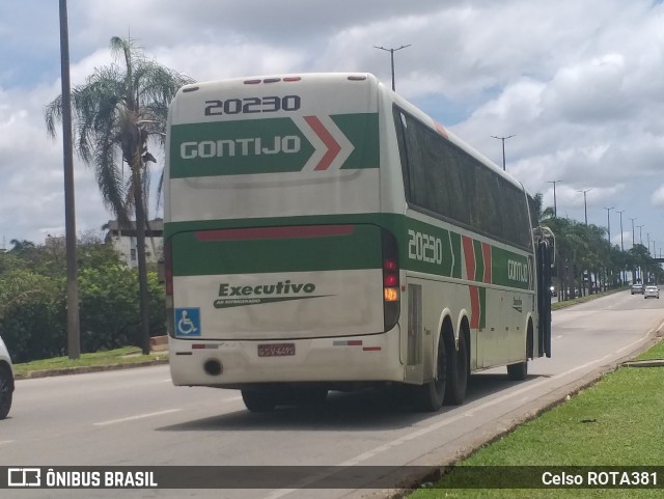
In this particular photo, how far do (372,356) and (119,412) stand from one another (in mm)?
4770

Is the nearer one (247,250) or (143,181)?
(247,250)

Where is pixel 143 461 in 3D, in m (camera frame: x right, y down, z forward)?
(-1.72, 1.94, 10.42)

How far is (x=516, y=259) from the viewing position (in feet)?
69.4

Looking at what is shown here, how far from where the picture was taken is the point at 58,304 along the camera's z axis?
47.6 meters

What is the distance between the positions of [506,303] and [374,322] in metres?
7.70

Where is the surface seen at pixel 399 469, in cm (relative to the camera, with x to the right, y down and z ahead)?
(56, 181, 937)

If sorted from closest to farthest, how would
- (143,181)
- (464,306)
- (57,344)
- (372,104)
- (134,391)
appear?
(372,104) < (464,306) < (134,391) < (143,181) < (57,344)

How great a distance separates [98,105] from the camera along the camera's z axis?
3544 cm

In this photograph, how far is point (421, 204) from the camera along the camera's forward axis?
1412cm

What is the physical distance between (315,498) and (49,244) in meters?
72.9

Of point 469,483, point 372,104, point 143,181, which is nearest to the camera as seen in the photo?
point 469,483

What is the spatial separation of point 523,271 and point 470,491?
14.1 metres

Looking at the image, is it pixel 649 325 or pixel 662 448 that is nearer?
pixel 662 448

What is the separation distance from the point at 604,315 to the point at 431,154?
171ft

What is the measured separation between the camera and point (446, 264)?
1537cm

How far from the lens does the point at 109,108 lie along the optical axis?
116ft

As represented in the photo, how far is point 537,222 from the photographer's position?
25016mm

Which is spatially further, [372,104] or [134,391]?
[134,391]

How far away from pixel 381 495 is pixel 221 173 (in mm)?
6085

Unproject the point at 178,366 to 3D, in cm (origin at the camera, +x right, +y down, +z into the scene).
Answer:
(-176, 135, 1310)

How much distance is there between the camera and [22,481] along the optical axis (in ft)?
30.6

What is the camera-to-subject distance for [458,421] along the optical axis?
44.8 ft
